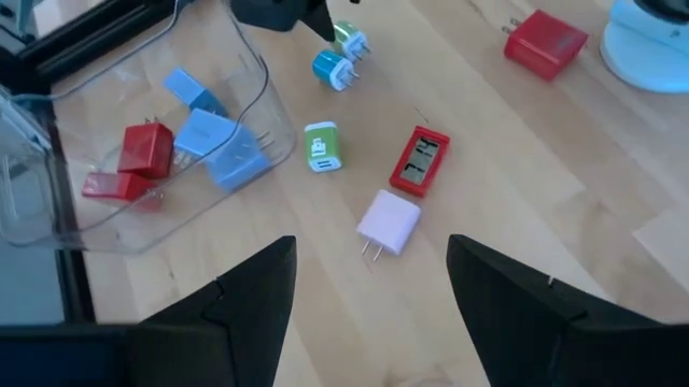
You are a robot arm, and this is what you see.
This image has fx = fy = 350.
<question>If y coordinates were measured upward from the bottom edge of the photo, which of the pink charger at column 390, row 224 or the green-and-white charger at column 322, row 145 would have the larger y?</question>
<answer>The green-and-white charger</answer>
<question>Reading the photo row by row from the top, which of the pink charger at column 390, row 224 or the red block at column 418, row 161 would you reach first?</question>
<answer>The red block</answer>
